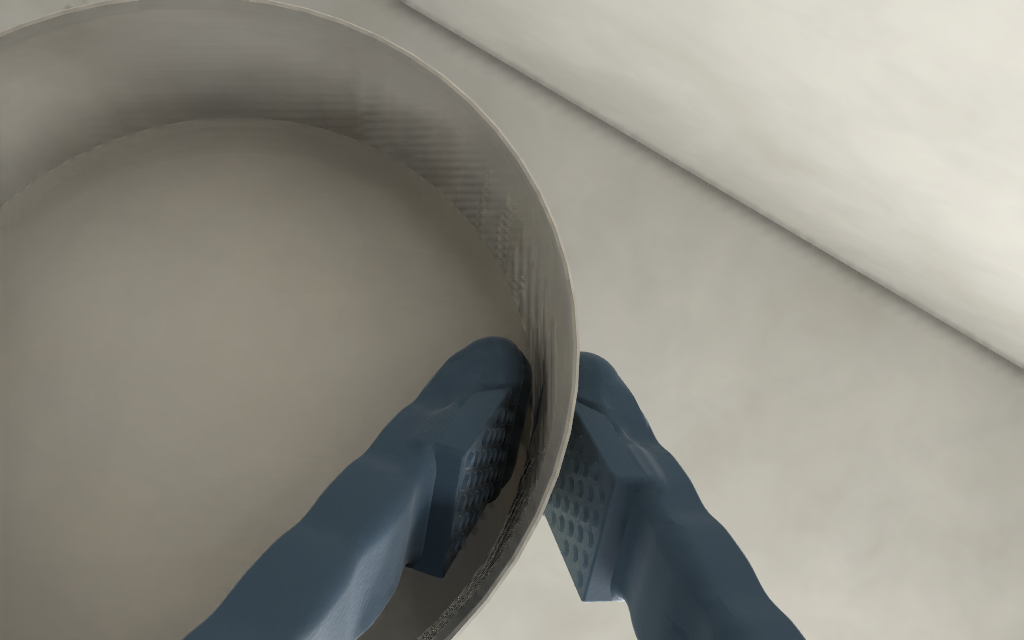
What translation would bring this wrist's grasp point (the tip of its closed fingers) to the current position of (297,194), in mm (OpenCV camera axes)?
(-51, -47, 11)

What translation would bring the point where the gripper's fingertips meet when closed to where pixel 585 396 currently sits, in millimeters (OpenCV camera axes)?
(10, -5, -20)

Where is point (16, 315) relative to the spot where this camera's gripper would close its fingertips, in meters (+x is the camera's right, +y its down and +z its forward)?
(-0.104, -0.020, -0.004)

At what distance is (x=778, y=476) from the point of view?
1.743 metres

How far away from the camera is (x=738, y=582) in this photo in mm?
118

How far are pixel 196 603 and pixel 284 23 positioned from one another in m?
0.111

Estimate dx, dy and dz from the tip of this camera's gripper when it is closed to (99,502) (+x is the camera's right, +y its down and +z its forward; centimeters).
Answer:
(-8.2, 1.6, -1.4)

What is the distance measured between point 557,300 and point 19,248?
0.114 m

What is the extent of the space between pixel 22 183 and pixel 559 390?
12.3 centimetres

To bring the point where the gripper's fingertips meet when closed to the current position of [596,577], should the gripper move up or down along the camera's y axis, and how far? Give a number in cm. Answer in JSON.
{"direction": "down", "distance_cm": 2.4}

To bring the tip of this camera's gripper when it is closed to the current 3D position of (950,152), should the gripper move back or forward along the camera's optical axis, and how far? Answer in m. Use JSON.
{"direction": "forward", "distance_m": 0.842}

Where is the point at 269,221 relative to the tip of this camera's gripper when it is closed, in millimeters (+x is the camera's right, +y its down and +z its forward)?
(-56, -40, 8)

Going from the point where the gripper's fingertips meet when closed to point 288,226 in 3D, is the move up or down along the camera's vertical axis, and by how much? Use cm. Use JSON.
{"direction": "up", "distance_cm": 3.9}

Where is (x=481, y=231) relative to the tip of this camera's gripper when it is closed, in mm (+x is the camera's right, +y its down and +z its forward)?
(-10, -38, 10)

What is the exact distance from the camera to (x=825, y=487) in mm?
1750

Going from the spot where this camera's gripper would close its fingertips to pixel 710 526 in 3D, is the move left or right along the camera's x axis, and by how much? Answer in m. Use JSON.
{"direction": "right", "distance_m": 0.027}

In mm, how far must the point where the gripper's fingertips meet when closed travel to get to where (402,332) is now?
31

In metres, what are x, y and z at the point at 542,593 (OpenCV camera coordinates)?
(0.062, 0.554, 1.722)

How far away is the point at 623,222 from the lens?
170.4 centimetres

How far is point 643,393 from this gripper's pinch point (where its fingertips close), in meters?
1.571
